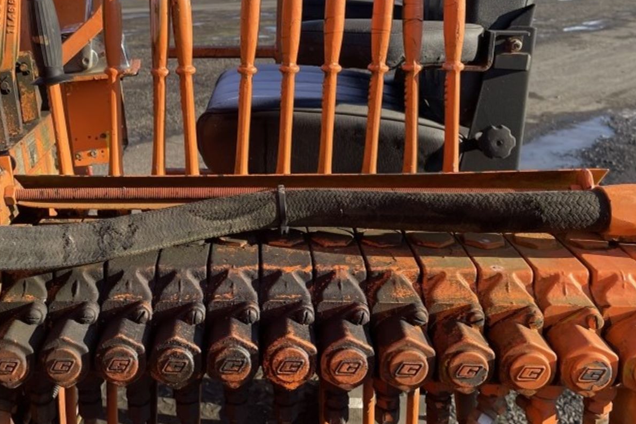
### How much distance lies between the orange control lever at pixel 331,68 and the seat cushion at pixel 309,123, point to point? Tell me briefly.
My estimate is 34 cm.

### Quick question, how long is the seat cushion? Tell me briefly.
Probably 44 cm.

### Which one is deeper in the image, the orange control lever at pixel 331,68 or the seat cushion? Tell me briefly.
It's the seat cushion.

